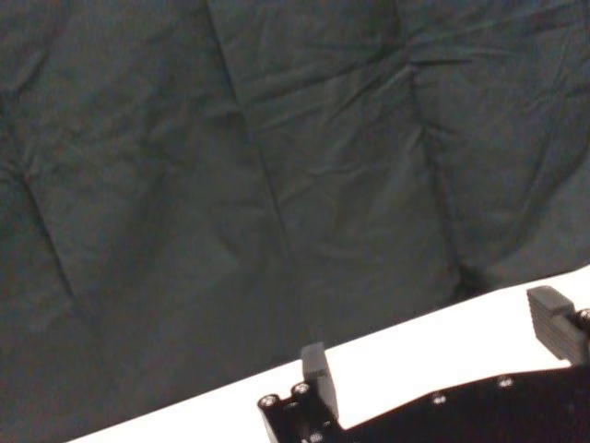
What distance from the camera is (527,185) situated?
567 mm

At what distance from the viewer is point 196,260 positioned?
529 millimetres

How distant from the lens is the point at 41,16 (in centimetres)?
45.4

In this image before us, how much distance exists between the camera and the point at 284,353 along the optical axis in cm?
57.5

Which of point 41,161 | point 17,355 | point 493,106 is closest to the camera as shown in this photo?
point 41,161

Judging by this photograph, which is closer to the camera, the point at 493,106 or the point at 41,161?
the point at 41,161

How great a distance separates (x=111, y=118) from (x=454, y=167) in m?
0.334

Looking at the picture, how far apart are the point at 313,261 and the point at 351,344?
0.102 meters

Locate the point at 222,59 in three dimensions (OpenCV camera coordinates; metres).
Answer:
(-0.069, -0.150, 0.485)

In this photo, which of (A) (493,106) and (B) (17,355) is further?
(A) (493,106)

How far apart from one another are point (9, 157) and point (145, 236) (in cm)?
12.8

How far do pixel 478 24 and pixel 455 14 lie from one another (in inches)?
0.94

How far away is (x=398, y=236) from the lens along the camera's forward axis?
22.52 inches

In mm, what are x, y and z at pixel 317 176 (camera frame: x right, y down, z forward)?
(15, -53, 530)

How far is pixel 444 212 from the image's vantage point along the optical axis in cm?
58.6

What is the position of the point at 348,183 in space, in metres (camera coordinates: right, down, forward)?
(0.045, -0.048, 0.541)

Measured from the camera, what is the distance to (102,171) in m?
0.489

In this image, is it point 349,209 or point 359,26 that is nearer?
point 359,26

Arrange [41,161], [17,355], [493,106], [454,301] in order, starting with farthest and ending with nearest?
[454,301] > [493,106] > [17,355] > [41,161]

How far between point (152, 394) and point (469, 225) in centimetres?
36.8

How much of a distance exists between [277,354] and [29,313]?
0.238m

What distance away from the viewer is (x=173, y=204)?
510 mm

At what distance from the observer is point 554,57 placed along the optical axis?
1.756 ft
